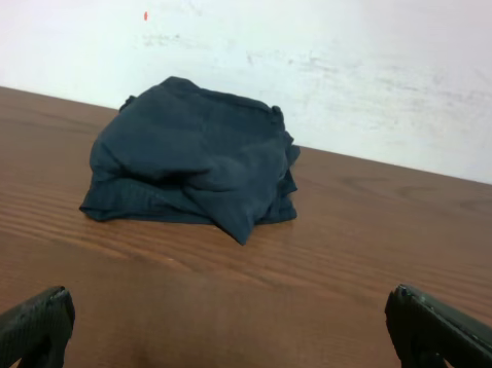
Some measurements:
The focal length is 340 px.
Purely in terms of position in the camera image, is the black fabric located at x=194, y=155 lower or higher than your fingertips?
Higher.
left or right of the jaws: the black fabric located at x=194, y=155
Left.
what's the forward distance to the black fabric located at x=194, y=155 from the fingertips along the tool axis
Roughly 253 mm.
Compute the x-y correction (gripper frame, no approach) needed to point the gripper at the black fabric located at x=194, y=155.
39 mm to the left / 52 mm down.
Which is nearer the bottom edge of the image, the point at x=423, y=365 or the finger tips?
The point at x=423, y=365.
